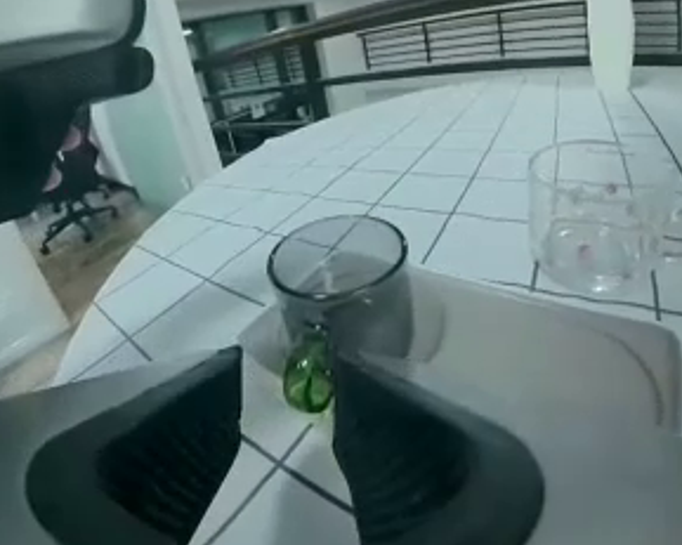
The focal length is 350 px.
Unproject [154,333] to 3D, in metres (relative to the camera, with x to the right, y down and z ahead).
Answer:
(-0.115, 0.043, 0.210)

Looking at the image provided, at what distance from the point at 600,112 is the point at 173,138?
174.8 centimetres

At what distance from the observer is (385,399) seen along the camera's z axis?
8.4cm

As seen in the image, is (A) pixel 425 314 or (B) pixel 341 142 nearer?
(A) pixel 425 314

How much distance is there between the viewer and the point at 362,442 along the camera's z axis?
0.090m

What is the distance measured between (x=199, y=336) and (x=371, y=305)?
119 mm

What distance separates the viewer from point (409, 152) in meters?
0.385

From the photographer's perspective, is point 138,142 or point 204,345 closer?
point 204,345

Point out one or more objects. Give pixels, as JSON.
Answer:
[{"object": "small green handle", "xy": [307, 371]}, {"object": "cup", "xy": [338, 277]}]

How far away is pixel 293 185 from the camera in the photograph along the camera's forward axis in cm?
36.5

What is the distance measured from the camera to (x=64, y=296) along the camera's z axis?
173.4cm

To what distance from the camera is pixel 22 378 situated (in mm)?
1218

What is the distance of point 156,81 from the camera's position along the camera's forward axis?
140.0 centimetres

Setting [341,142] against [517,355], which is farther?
[341,142]

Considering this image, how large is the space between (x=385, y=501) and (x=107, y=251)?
256.8 cm

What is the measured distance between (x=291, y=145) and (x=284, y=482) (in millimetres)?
455

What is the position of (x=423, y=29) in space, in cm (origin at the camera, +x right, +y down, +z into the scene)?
(148.7, -388.0, 495.6)

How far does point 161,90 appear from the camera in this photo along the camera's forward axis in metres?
1.421
